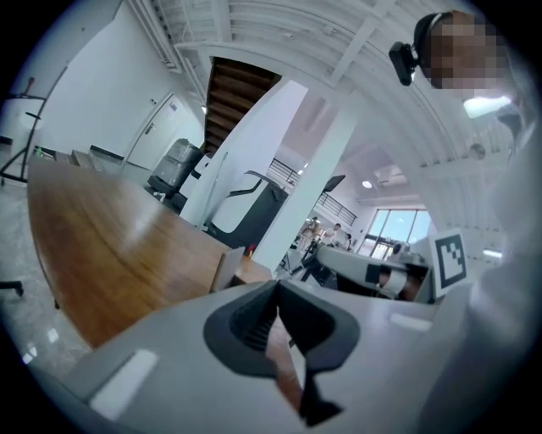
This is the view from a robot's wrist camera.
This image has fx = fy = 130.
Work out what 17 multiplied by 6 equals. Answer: 17 multiplied by 6 equals 102.
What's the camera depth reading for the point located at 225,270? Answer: 19 cm or so.
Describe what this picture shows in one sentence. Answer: A tilted fisheye view past a dark gripper shows a brown wooden table, office chairs, a staircase and a person at the upper right in a bright, white-walled room.
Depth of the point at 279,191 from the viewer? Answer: 144 cm from the camera.
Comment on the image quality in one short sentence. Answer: The image is slightly soft, with strong fisheye distortion and dark corners.
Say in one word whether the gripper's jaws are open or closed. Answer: Open
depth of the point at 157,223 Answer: Approximately 39 cm.
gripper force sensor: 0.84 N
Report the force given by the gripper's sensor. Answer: The gripper force sensor reads 0.84 N.
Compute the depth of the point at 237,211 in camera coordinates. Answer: Roughly 142 cm.
